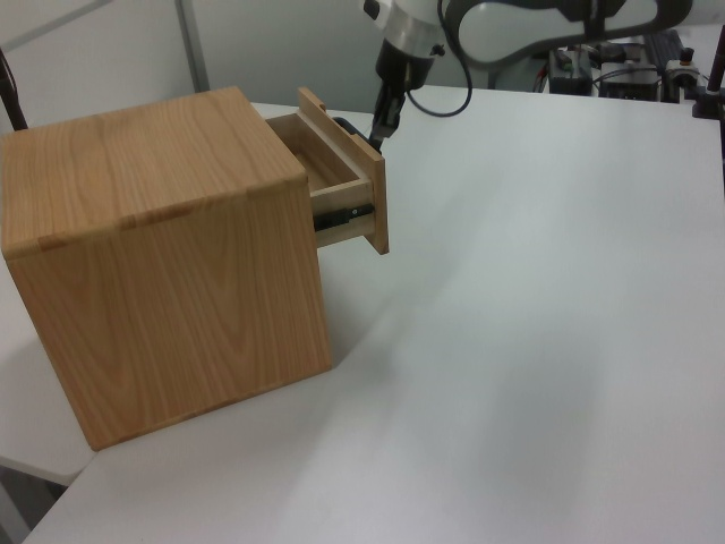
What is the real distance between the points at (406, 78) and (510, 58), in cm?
18.7
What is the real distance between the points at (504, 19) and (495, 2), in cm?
2.1
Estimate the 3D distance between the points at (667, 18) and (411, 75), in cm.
32.7
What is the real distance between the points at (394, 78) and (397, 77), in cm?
0.4
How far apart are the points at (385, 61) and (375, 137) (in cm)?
13.3
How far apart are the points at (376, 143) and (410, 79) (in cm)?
13.5
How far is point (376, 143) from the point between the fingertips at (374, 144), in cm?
1.7
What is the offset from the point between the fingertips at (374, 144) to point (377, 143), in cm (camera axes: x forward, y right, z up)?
-1.7, 0.5, -0.1
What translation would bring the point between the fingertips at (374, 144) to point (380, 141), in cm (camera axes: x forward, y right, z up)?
-2.2, 0.8, 0.1
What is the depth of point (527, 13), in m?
0.75
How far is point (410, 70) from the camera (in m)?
0.93
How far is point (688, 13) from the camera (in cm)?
74.2
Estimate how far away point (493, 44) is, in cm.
77.4
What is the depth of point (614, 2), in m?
0.73
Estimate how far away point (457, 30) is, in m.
0.78
